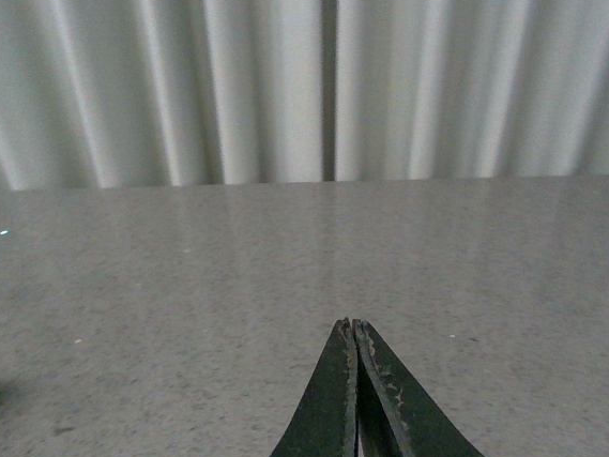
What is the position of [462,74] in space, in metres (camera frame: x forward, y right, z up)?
(0.621, 0.230, 0.224)

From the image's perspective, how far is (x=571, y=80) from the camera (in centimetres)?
62.1

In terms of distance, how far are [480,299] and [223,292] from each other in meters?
0.244

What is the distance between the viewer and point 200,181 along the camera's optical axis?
2.280ft

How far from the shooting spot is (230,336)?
36.0 cm

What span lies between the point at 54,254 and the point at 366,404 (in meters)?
0.499

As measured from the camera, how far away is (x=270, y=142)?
2.210ft

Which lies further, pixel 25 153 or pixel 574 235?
pixel 25 153

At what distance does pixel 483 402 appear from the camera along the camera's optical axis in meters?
0.299

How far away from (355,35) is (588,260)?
390mm

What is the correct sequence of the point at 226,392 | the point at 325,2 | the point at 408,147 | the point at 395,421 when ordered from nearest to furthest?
the point at 395,421
the point at 226,392
the point at 325,2
the point at 408,147

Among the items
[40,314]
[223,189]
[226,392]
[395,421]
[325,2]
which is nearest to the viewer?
[395,421]

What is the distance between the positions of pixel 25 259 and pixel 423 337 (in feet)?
1.414

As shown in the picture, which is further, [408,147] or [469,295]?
[408,147]

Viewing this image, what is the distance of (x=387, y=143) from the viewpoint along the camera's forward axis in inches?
26.34

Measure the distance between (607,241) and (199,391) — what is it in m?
0.469

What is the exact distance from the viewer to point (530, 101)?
644mm

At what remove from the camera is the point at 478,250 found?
0.470 m

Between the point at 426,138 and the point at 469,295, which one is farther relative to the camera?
the point at 426,138

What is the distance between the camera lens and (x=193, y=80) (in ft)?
2.060

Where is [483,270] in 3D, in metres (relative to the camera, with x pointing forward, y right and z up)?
(0.440, 0.185, -0.043)

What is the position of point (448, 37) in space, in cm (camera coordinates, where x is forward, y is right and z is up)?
(57.6, 19.4, 25.6)

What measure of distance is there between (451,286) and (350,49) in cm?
34.7
